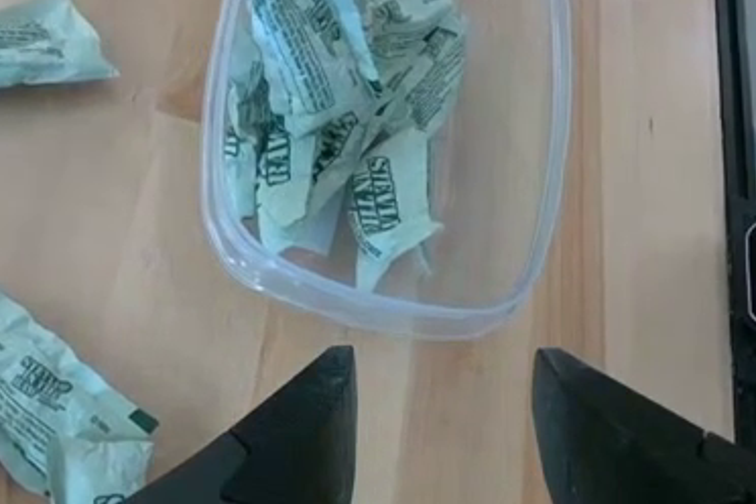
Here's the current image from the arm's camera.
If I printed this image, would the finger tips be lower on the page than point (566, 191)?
Yes.
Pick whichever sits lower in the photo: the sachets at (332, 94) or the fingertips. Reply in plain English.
The fingertips are lower in the photo.
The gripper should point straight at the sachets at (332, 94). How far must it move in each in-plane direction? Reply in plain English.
Shift 24 mm to the left and 39 mm up.
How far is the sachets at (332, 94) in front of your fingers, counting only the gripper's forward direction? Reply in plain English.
The sachets at (332, 94) are 73 mm ahead.
